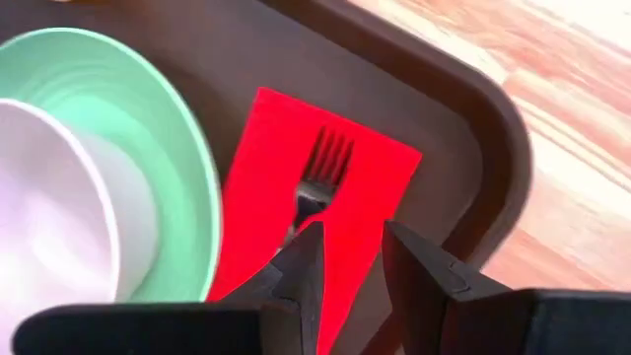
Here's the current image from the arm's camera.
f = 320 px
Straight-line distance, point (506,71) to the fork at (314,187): 13.6 cm.
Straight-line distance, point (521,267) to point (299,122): 16.5 cm.
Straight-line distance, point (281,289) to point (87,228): 27.3 cm.
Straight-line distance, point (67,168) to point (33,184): 3.4 cm.
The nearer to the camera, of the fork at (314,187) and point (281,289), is point (281,289).
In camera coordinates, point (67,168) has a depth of 25.2 cm.
